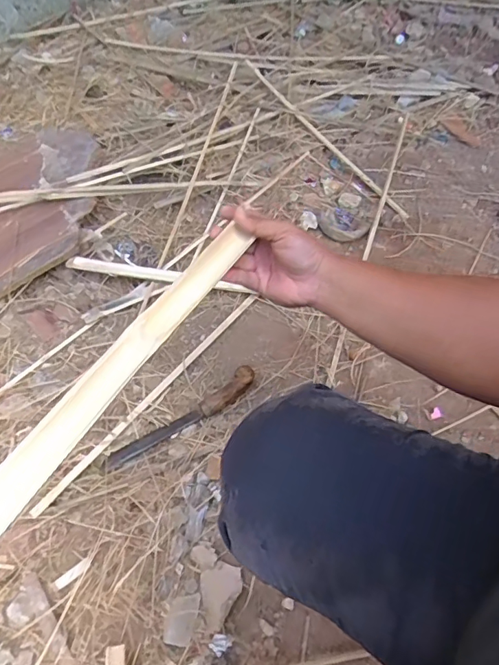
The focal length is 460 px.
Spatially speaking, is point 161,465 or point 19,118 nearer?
point 161,465

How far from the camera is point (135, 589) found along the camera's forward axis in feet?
2.396

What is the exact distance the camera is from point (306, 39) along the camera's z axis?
4.538 feet

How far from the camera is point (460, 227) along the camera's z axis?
1048mm

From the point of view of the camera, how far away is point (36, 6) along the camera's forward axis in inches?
57.11

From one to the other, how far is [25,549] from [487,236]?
110.2cm

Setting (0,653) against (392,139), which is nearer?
(0,653)

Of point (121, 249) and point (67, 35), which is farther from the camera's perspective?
point (67, 35)

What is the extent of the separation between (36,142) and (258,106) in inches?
22.43

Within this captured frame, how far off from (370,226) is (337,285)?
0.637 meters

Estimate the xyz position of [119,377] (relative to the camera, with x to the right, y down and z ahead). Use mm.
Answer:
(-122, 42, 431)

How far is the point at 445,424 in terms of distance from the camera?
0.824 metres

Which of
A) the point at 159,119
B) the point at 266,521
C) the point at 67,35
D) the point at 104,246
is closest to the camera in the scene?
the point at 266,521

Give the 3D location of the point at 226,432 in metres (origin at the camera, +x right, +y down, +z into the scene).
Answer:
(-0.043, 0.185, 0.854)

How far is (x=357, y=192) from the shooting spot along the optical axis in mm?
1117

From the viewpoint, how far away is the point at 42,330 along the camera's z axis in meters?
0.981

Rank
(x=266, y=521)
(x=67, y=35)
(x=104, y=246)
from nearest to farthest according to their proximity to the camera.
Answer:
(x=266, y=521) < (x=104, y=246) < (x=67, y=35)

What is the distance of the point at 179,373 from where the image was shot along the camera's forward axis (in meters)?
0.912

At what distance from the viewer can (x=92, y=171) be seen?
3.580ft

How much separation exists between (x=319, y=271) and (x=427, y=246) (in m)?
0.653

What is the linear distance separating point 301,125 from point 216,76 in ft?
1.096

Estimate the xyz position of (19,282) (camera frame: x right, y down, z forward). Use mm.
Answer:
(-476, -103, 955)

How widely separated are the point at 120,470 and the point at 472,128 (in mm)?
1182
